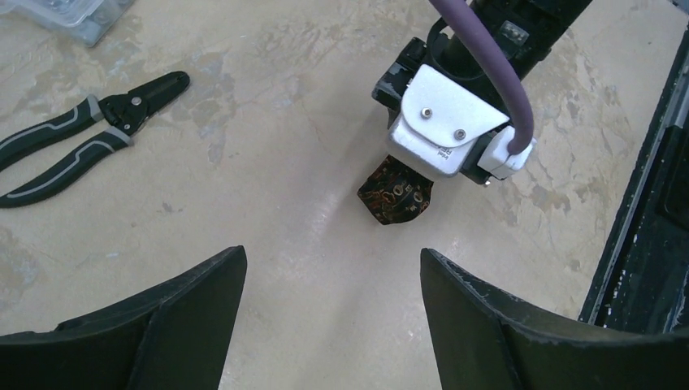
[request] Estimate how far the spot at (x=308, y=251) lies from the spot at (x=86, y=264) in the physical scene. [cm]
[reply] 17.2
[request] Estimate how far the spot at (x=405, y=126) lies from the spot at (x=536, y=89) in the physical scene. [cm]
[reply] 31.0
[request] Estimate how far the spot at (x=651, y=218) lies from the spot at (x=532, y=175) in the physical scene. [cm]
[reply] 14.7
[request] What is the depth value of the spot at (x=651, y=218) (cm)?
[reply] 38.4
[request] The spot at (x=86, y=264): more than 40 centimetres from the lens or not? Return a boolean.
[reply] false
